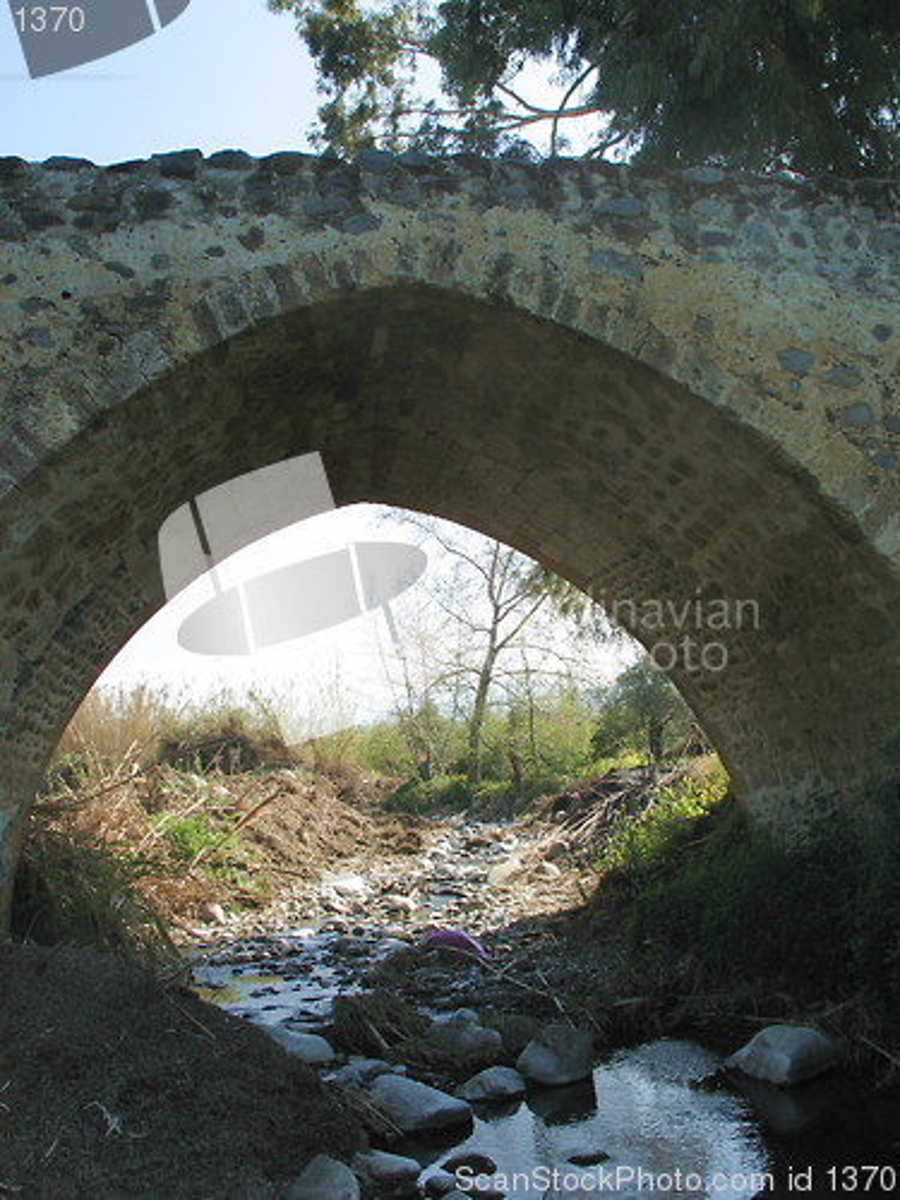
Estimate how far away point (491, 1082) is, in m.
4.723
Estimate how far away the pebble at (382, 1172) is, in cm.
378.1
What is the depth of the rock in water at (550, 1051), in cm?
496.1
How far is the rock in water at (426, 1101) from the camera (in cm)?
436.3
